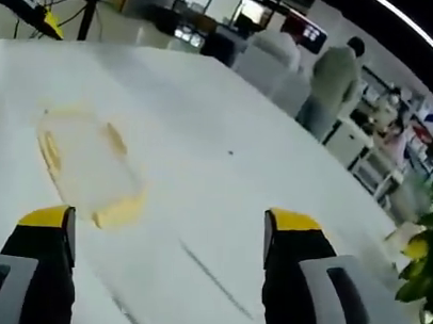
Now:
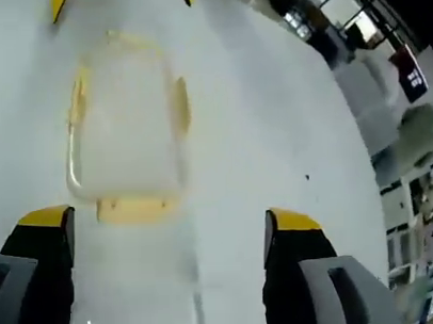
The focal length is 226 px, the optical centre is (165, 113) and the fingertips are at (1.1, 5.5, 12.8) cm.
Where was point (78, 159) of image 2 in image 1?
[64, 196]
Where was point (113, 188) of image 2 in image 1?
[94, 207]
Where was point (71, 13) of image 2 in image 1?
[5, 100]
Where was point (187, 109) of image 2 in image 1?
[120, 140]
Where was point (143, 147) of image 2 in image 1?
[104, 175]
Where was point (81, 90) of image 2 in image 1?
[50, 151]
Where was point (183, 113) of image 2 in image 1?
[119, 144]
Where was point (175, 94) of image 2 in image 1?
[110, 134]
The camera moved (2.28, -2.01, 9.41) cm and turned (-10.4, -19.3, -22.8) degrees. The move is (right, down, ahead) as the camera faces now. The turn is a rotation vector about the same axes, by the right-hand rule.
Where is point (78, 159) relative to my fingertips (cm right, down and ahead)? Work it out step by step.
Same point in image 1: (64, 196)
Lens distortion: too large to triangulate
Depth ≈ 17.0 cm
Right of the camera ≈ -7.0 cm
Down from the camera ≈ 3.7 cm
Offset = (right, down, depth) − fingertips = (-7.0, 3.7, 17.0) − (1.1, 5.5, 12.8) = (-8.1, -1.8, 4.2) cm
Is that point where the fingertips would close? no
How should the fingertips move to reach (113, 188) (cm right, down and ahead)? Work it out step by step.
Same point in image 1: (94, 207)
Lens distortion: too large to triangulate
Depth ≈ 17.2 cm
Right of the camera ≈ -4.2 cm
Down from the camera ≈ 6.1 cm
Offset = (right, down, depth) − fingertips = (-4.2, 6.1, 17.2) − (1.1, 5.5, 12.8) = (-5.3, 0.6, 4.4) cm
Is that point where the fingertips would close? no
